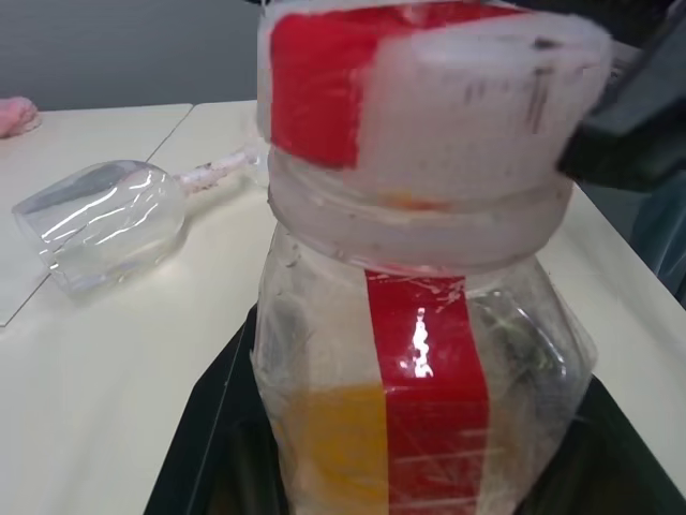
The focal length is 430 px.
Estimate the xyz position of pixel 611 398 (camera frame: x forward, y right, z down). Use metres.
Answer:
(0.064, 0.040, 0.021)

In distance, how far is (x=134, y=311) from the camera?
0.250 meters

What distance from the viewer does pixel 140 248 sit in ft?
0.882

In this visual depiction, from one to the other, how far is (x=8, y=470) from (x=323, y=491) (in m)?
0.194

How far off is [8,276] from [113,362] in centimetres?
13.1

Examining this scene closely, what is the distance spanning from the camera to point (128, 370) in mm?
217

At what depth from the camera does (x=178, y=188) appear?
288mm

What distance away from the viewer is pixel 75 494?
170 mm

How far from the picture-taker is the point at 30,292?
10.56 inches

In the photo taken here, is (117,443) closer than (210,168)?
Yes

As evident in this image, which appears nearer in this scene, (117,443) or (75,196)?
(117,443)

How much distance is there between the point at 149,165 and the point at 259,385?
0.251 metres

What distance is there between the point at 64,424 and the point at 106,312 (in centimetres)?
7.3

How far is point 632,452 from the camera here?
0.058m

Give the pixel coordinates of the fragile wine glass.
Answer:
(102, 220)

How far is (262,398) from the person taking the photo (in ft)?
0.201

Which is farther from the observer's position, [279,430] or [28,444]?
[28,444]

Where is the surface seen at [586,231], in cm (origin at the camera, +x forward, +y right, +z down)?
(28.6, 16.2, -2.0)
